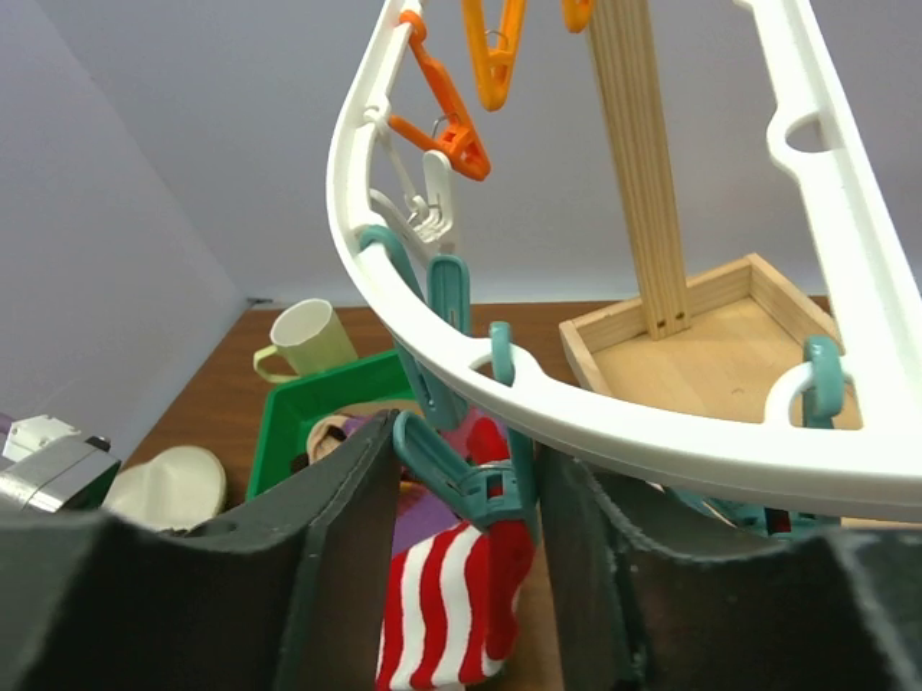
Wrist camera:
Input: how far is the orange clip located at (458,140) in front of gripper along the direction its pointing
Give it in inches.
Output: Around 5.6 inches to go.
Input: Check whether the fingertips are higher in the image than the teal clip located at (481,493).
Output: Yes.
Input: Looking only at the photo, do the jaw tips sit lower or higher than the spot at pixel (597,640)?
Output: The jaw tips are higher in the photo.
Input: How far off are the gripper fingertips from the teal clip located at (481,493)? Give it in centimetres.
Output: 1.9 centimetres from the fingertips.
